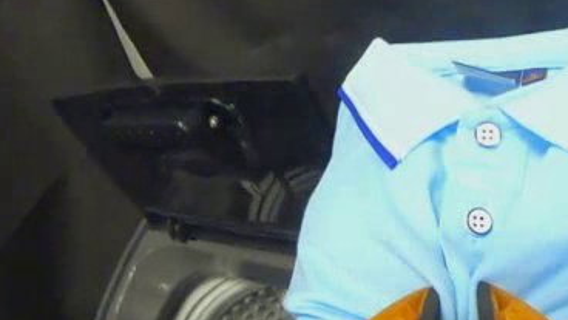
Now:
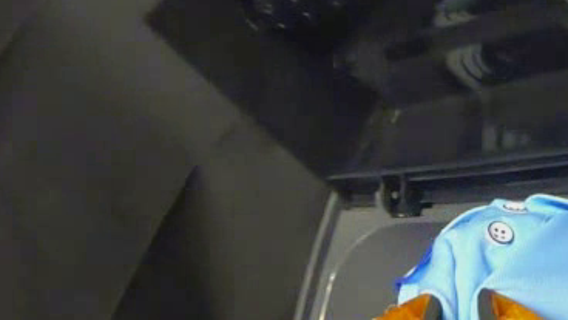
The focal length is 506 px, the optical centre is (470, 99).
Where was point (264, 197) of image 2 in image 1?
[105, 207]
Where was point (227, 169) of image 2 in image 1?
[82, 181]
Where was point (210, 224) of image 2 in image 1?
[63, 219]
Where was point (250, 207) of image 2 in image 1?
[93, 213]
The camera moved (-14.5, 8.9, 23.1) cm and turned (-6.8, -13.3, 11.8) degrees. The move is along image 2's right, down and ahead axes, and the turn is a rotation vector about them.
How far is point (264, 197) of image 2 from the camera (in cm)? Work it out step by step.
Same point in image 1: (105, 207)
Lens distortion: too large to triangulate
Depth ≈ 70.4 cm
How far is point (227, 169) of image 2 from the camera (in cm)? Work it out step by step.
Same point in image 1: (82, 181)
Lens distortion: too large to triangulate
Depth ≈ 66.7 cm
